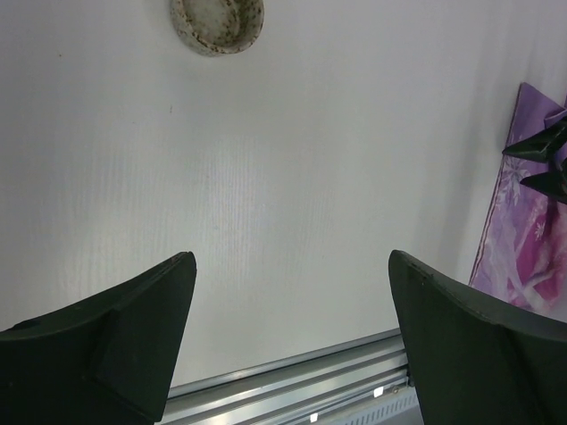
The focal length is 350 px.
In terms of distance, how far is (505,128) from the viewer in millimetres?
573

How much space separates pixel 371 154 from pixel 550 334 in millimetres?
385

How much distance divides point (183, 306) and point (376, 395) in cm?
50.0

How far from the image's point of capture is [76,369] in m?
0.07

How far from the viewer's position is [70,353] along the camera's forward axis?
0.07 meters

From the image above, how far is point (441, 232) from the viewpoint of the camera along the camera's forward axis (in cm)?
52.9

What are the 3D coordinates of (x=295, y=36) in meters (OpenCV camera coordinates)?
(0.012, -0.178, 0.349)

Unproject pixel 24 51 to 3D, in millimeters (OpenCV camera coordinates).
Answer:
(-183, -114, 247)

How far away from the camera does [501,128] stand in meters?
0.57

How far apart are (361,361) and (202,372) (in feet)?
0.80

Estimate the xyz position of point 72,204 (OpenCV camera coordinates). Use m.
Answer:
(-0.169, -0.007, 0.280)

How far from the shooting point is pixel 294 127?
36.8cm

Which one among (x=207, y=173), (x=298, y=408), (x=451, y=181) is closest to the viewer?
(x=207, y=173)

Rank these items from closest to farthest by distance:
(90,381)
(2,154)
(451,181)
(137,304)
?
(90,381)
(137,304)
(2,154)
(451,181)

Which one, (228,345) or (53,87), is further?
(228,345)

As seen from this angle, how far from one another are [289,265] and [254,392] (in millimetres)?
157

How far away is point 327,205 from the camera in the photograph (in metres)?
0.41

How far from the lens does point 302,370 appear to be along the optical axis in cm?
44.3

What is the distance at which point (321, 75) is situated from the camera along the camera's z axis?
0.37 meters

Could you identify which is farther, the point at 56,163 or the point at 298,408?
the point at 298,408

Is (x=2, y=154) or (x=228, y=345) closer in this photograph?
(x=2, y=154)

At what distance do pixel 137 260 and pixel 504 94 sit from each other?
593 mm

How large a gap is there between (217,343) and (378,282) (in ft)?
0.76
